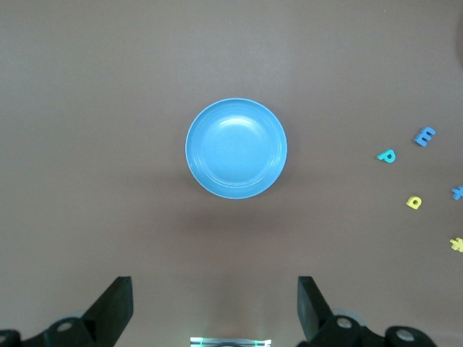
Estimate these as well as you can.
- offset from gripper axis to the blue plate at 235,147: 1 in to the right, 3 in up
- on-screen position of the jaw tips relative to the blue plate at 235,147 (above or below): below
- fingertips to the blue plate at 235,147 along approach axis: 16 in
